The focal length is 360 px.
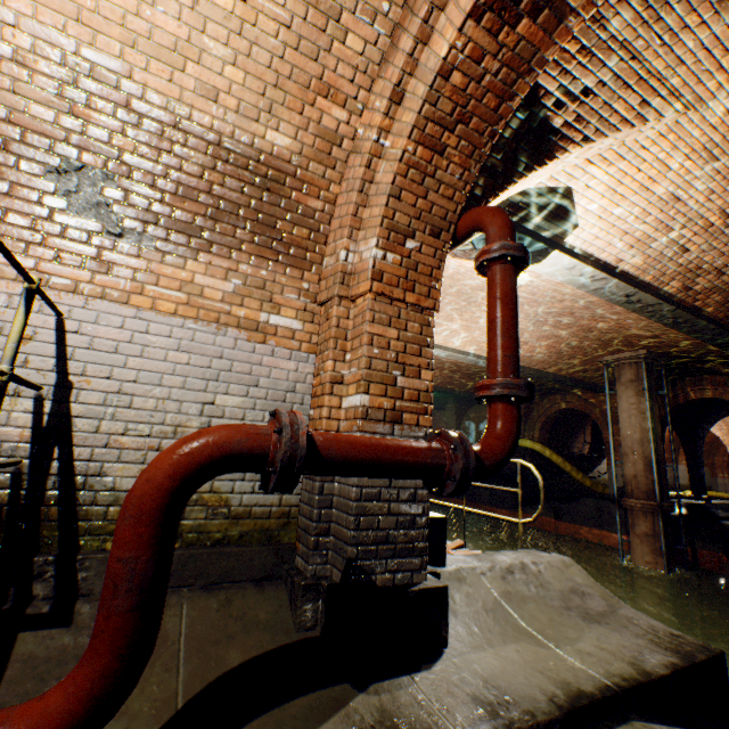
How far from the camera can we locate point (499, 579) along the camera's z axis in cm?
342

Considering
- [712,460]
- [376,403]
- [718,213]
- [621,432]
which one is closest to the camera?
[376,403]

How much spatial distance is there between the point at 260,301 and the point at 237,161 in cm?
113

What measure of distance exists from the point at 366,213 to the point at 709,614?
14467 mm

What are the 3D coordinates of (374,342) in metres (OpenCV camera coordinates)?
(0.07, -0.17, 2.81)

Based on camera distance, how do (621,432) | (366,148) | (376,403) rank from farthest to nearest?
(621,432)
(366,148)
(376,403)

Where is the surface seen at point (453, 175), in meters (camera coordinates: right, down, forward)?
(0.72, -1.53, 2.95)

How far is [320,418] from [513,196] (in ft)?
12.3

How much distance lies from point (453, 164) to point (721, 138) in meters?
3.33

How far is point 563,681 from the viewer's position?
232 centimetres

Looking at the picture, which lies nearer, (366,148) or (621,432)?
(366,148)

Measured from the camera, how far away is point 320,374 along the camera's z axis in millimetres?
3051

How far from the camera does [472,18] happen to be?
228 centimetres

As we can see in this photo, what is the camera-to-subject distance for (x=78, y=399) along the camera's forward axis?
8.03ft

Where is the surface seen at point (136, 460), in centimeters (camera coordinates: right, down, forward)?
(-159, 67, 254)

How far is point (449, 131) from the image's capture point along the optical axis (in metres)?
2.75

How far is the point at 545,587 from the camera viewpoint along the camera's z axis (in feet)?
11.5

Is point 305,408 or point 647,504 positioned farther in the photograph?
point 647,504

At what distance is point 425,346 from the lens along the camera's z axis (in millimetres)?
3033

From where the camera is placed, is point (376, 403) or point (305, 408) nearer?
point (376, 403)

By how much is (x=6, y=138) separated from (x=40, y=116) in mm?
258

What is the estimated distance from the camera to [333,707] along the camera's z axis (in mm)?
1896

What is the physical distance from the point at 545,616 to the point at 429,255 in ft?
10.6
